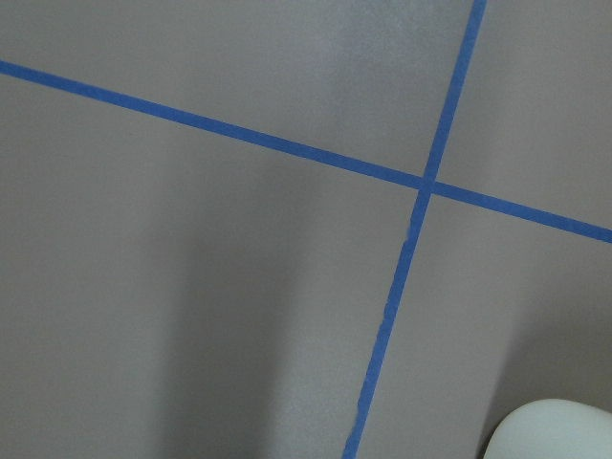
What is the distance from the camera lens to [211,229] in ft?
1.148

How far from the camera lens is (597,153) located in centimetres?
34.2

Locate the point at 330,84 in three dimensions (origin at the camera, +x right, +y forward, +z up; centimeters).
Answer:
(1.8, 34.8, 11.3)

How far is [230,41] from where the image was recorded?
1.153 feet

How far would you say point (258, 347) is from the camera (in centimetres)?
34.8

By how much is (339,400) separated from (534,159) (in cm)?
24.1

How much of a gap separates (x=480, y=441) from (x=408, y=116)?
0.849 feet

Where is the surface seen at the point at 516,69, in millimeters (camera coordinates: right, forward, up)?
(163, 344, 124)

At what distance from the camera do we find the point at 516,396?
34.1 cm

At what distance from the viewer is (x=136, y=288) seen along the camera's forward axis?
1.153ft

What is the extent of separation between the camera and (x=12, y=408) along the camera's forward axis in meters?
0.353

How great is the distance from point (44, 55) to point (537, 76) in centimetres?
39.3

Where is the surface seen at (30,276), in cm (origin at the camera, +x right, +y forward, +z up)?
(-22.2, 35.4, -3.9)

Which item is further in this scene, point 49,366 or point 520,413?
point 49,366

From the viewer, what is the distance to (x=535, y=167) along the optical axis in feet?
1.125

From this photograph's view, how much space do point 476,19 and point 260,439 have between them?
14.58 inches

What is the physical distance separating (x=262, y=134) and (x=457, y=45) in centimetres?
16.8

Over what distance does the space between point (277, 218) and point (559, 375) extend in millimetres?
250

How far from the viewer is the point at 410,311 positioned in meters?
0.345

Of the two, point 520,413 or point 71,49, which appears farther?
point 71,49
